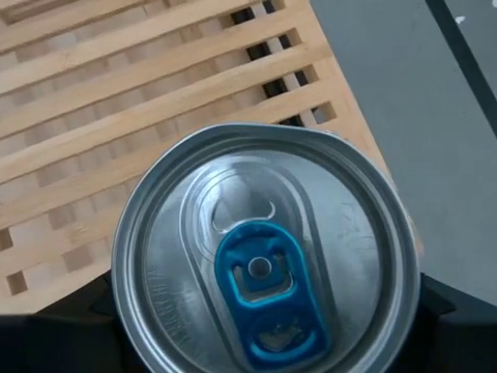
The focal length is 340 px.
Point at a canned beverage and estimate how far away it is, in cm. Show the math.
Position in the image: (265, 270)
Opposite edges: (114, 247), (414, 247)
Apparent size = 414 − 114 = 300 px
Real size ≈ 5.2 cm
Distance = focal length × real size / apparent size = 340 × 5.2 / 300 = 5.9 cm
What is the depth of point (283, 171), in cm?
6.3
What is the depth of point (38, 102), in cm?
21.1
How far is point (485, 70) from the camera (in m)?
1.341
